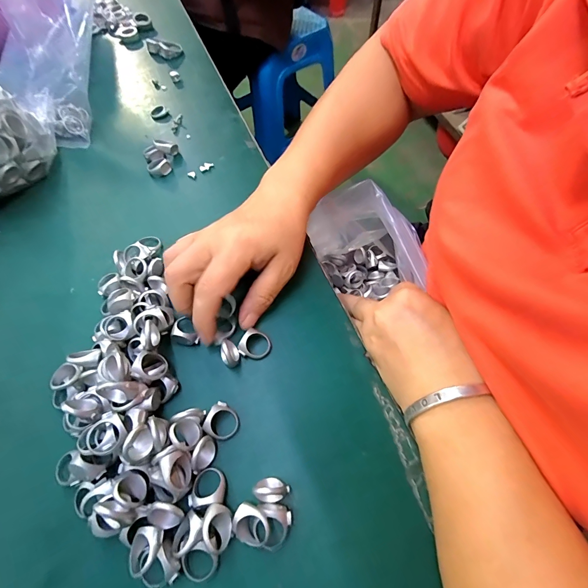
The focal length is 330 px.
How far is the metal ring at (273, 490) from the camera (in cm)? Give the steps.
Edges: (252, 490), (290, 490)
True size ≈ 2.3 cm
Size in pixels = 290 - 252 = 38 px
Distance from the camera = focal length × true size / size in pixels = 330 × 2.3 / 38 = 20.0 cm
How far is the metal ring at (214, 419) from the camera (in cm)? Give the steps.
Edges: (232, 408), (211, 436)
True size ≈ 2.4 cm
Size in pixels = √((232 - 211)² + (436 - 408)²) = 35 px
Distance from the camera = focal length × true size / size in pixels = 330 × 2.4 / 35 = 22.6 cm
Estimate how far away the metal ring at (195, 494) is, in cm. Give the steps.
Edges: (208, 467), (207, 506)
True size ≈ 2.4 cm
Size in pixels = √((208 - 207)² + (506 - 467)²) = 39 px
Distance from the camera = focal length × true size / size in pixels = 330 × 2.4 / 39 = 20.3 cm
